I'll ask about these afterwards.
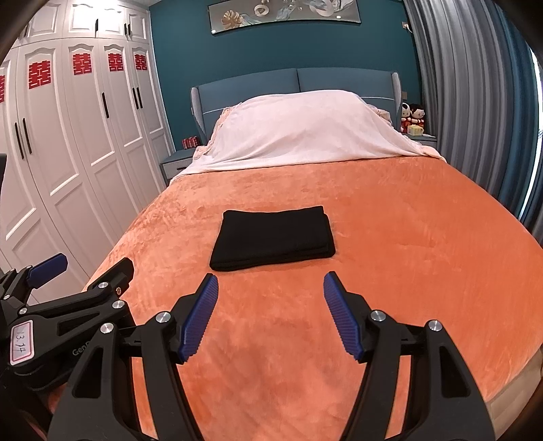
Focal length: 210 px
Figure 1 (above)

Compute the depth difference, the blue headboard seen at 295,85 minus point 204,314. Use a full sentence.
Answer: Depth-wise, the blue headboard seen at 295,85 exceeds point 204,314 by 54.9 in.
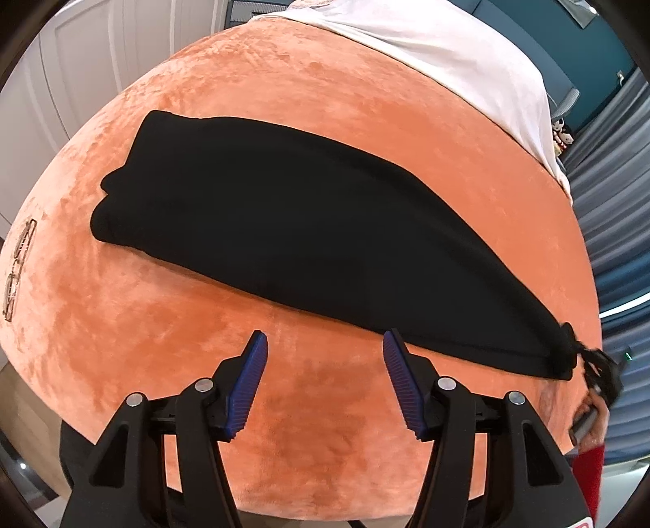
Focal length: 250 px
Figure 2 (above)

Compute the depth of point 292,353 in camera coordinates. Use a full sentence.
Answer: The range from the camera to point 292,353 is 9.3 in.
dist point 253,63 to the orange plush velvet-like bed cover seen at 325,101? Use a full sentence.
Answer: The vector from point 253,63 to the orange plush velvet-like bed cover seen at 325,101 has a length of 8.1 in.
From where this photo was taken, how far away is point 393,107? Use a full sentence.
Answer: The camera is separated from point 393,107 by 18.3 in.
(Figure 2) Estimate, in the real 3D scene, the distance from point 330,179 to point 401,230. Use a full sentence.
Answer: A string stretched from point 330,179 to point 401,230 would measure 4.3 in.
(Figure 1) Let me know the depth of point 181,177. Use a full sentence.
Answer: The range from the camera to point 181,177 is 45.8 in.
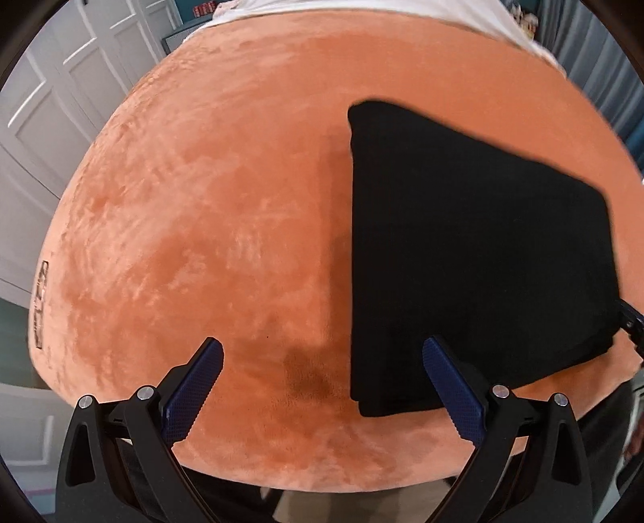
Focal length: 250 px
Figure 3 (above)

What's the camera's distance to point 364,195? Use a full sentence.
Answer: The camera depth at point 364,195 is 7.5 in.
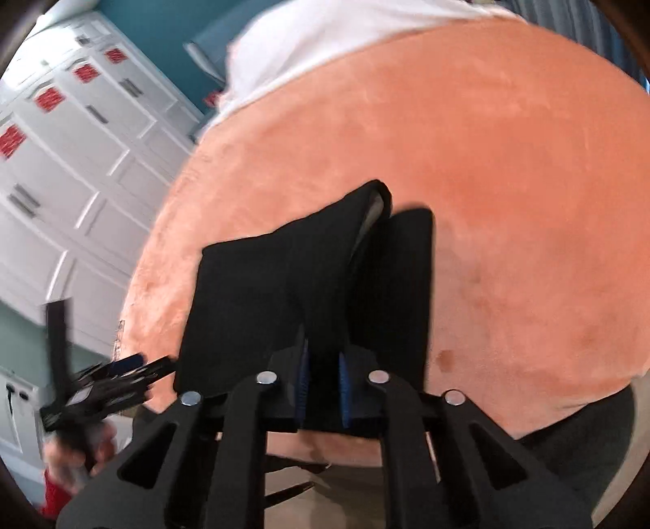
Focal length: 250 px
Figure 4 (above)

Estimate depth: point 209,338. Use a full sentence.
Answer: The range from the camera to point 209,338 is 11.2 in.
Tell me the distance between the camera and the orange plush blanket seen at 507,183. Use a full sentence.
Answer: The z-distance from the camera to the orange plush blanket seen at 507,183 is 7.8 in.
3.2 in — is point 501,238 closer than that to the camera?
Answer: nope
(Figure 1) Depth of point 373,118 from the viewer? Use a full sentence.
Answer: Point 373,118 sits 39.0 in from the camera.
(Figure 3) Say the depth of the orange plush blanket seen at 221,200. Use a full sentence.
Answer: From the look of it, the orange plush blanket seen at 221,200 is 8.3 in from the camera.
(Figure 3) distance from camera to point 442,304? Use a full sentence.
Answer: Looking through the camera, point 442,304 is about 6.2 in away.
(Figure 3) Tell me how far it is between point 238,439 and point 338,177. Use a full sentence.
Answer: The real-world distance between point 238,439 and point 338,177 is approximately 9.1 in.
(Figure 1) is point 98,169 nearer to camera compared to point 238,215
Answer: nope
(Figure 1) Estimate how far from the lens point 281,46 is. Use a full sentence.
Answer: The estimated depth of point 281,46 from the camera is 54.6 in.
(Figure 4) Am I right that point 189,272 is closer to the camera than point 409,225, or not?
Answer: nope
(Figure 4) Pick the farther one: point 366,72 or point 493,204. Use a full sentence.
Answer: Between point 366,72 and point 493,204, the object deeper in the scene is point 366,72.
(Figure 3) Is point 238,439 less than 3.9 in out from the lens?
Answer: nope
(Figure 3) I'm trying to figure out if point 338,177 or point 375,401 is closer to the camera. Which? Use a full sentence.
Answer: Between point 375,401 and point 338,177, the nearer to the camera turns out to be point 375,401.
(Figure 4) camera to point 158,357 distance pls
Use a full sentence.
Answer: Looking through the camera, point 158,357 is about 14.3 in away.
